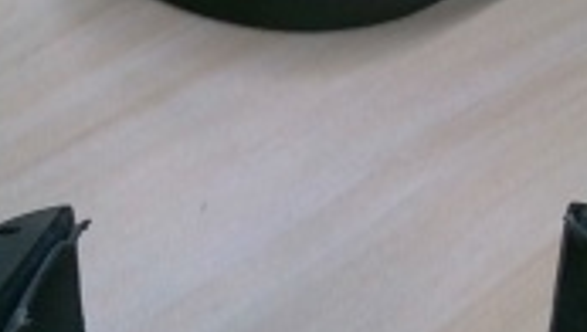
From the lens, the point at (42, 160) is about 16.6 cm away.
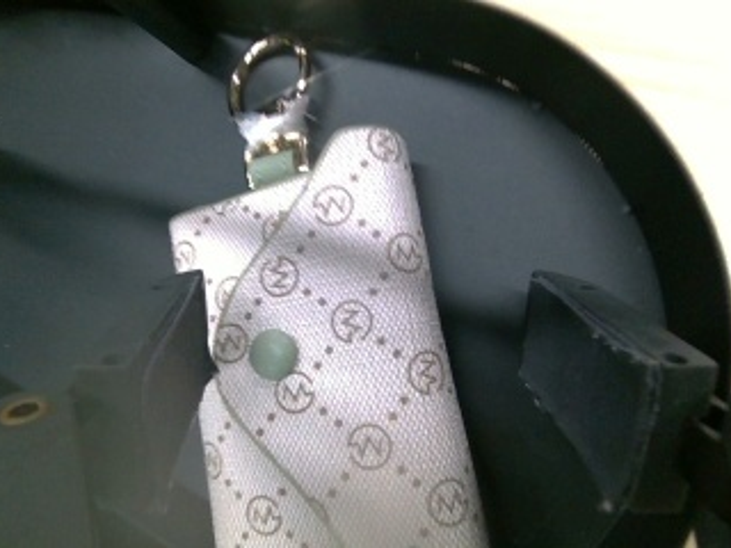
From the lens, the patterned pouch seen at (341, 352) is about 10.1 cm away.
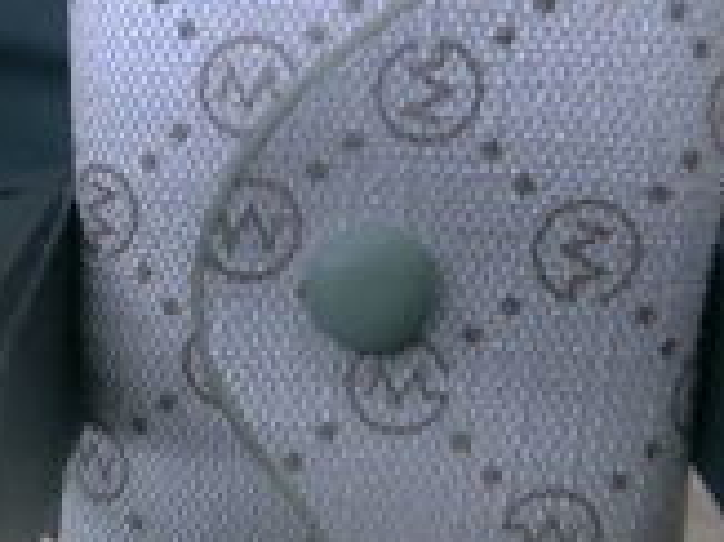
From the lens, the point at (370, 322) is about 7.6 cm away.
